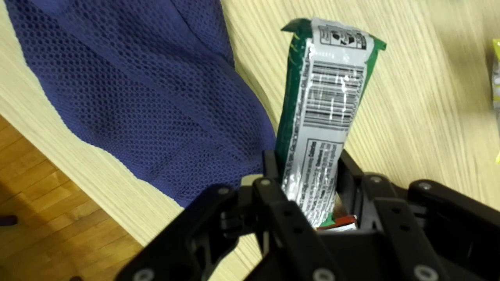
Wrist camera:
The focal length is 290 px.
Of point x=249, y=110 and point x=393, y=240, point x=249, y=110 is lower.
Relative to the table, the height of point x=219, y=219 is 0.193 m.
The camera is 0.281 m above the table.
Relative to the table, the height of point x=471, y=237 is 0.205 m.
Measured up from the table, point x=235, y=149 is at 0.046 m.
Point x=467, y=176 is 0.000 m above the table.
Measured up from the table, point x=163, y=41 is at 0.028 m.
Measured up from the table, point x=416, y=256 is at 0.229 m.
